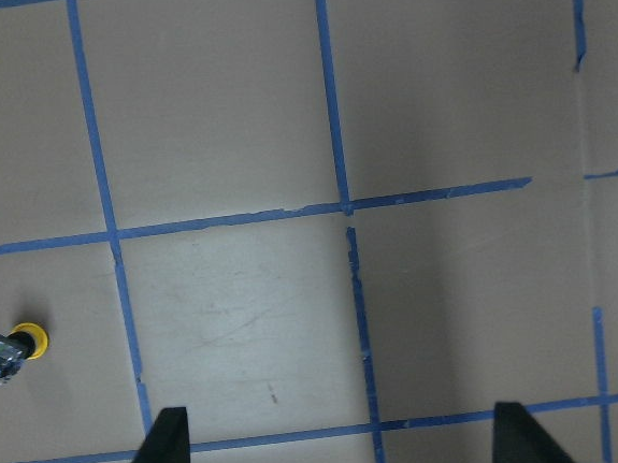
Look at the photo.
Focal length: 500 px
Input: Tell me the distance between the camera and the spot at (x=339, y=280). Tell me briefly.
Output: Roughly 51.3 centimeters from the viewpoint.
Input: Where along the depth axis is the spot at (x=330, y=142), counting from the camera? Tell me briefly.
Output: The spot at (x=330, y=142) sits about 49.6 centimeters away.
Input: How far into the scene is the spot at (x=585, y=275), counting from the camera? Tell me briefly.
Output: Depth: 51.4 centimeters.
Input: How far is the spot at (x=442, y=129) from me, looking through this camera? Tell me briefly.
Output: About 49.6 centimeters.
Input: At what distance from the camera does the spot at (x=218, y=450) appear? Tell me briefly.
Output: It's about 53.4 centimeters away.
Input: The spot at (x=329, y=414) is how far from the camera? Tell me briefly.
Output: Maybe 53.0 centimeters.
